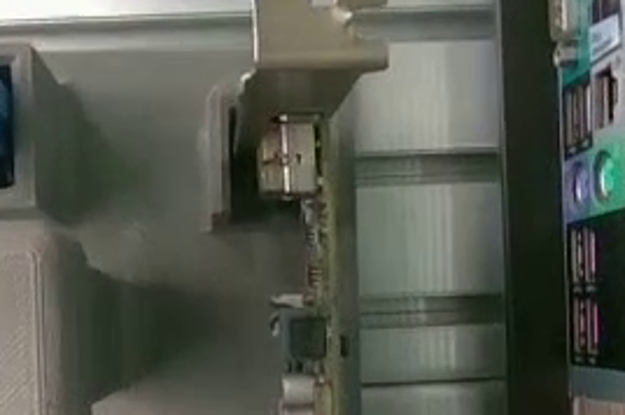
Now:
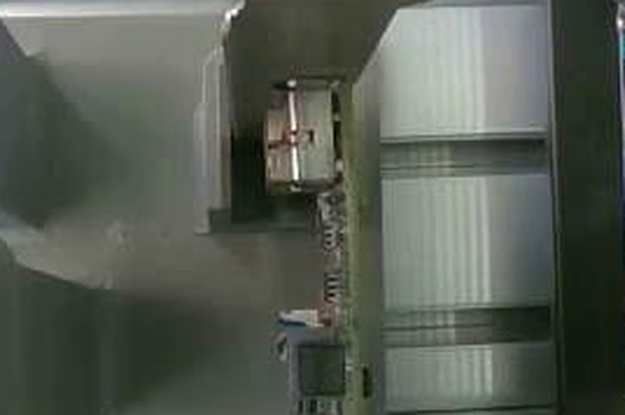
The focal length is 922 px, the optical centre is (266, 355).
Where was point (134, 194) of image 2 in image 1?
[151, 199]
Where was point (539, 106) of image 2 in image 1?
[494, 126]
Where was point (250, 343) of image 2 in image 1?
[247, 322]
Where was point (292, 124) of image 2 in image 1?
[284, 149]
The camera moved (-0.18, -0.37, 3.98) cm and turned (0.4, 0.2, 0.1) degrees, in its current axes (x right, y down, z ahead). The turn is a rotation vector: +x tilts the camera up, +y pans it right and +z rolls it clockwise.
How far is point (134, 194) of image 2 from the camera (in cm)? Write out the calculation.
Match in image 1: (151, 199)
Lens distortion: small
With the camera's turn undone = (151, 199) rotated by (-0.4, -0.2, -0.1) degrees = (148, 206)
Parallax in x = 148 - 134 = 14 px
Pixels from centre = 148 - 266 = -118 px
Depth = (focal length * move right - pixels from centre * move ahead) / parallax = (922 * (-0.18) - (-118) * 3.98) / 14 = (-165.96 - (-469.64)) / 14 = 303.68 / 14 = 21.7 cm
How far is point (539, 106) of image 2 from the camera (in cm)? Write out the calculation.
Match in image 1: (494, 126)
Lens distortion: small
With the camera's turn undone = (494, 126) rotated by (-0.4, -0.2, -0.1) degrees = (490, 133)
Parallax in x = 490 - 539 = -49 px
Pixels from centre = 490 - 266 = 224 px
Depth = (focal length * move right - pixels from centre * move ahead) / parallax = (922 * (-0.18) - 224 * 3.98) / (-49) = (-165.96 - 891.52) / (-49) = -1057.48 / (-49) = 21.6 cm
